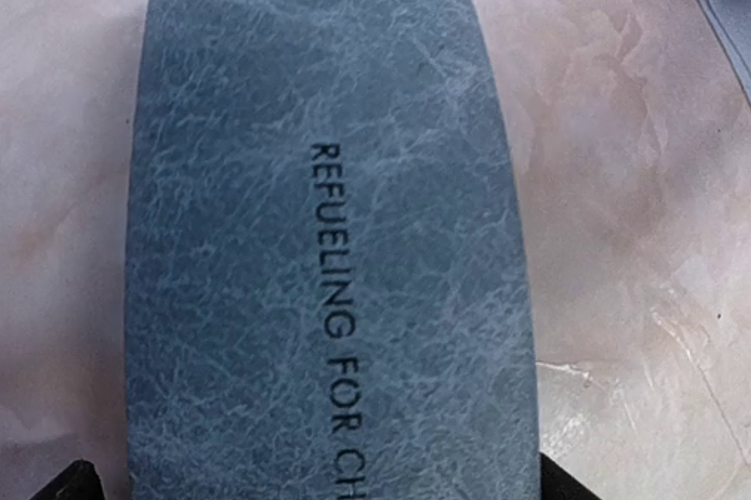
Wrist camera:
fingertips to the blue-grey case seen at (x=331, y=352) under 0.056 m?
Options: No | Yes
Yes
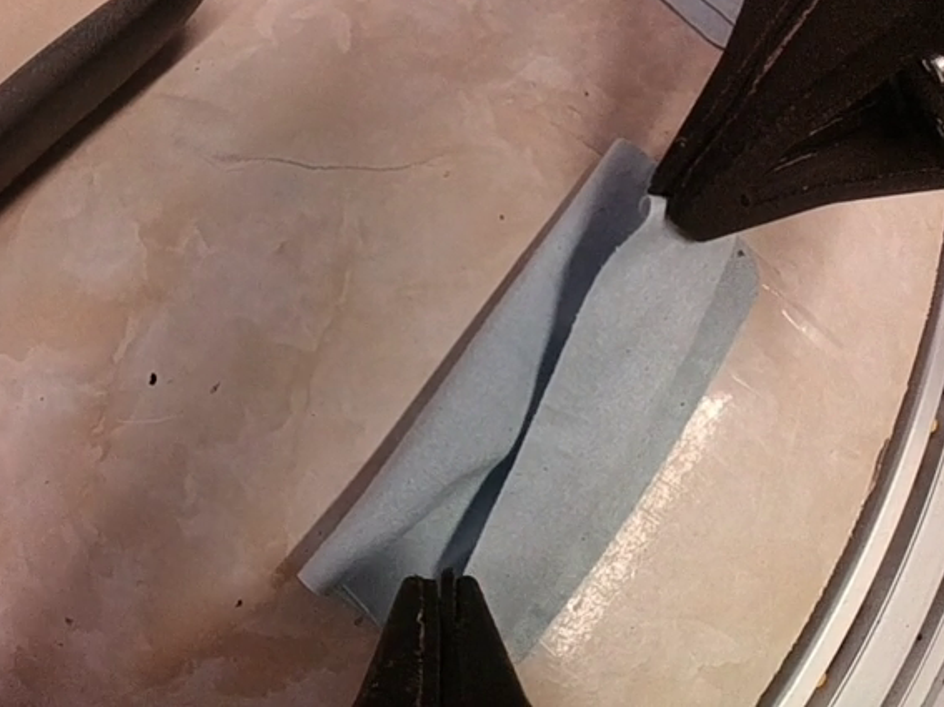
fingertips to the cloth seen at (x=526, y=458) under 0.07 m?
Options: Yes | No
Yes
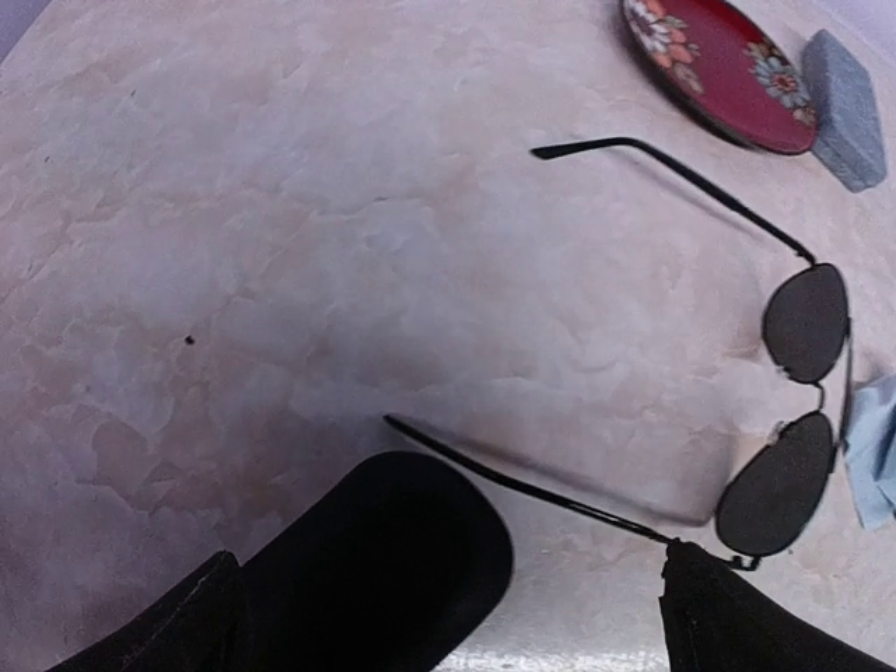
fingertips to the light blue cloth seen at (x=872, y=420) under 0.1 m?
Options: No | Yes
No
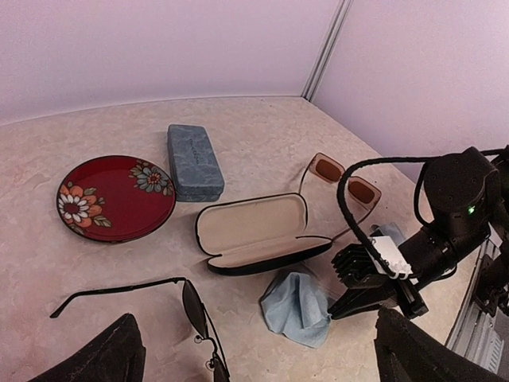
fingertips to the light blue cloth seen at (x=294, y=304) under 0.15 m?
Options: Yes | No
No
